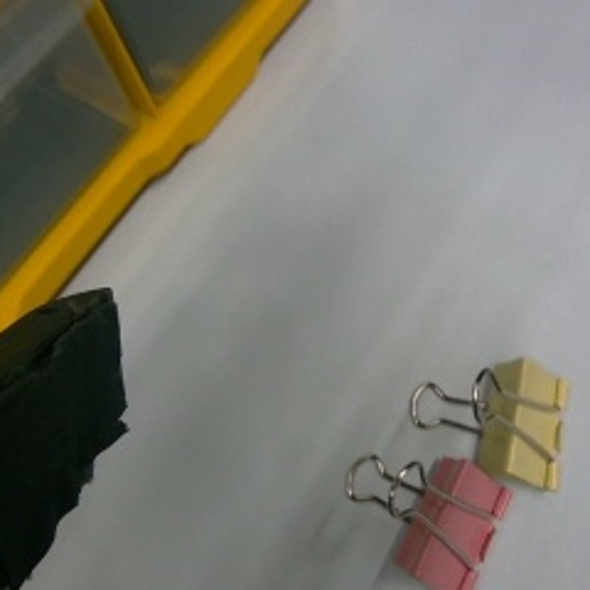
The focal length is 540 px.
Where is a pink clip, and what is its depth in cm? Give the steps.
Location: (451, 517)
Opposite edges: (413, 508), (491, 543)
Apparent span = √((491 − 413)² + (543 − 508)²) = 85 px
True span ≈ 3.0 cm
Distance = focal length × true span / apparent span = 540 × 3.0 / 85 = 19.1 cm
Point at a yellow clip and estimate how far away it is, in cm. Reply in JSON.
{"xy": [522, 426], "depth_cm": 18.7}
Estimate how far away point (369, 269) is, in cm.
23.4
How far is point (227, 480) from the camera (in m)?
0.20
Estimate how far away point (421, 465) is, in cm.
20.1
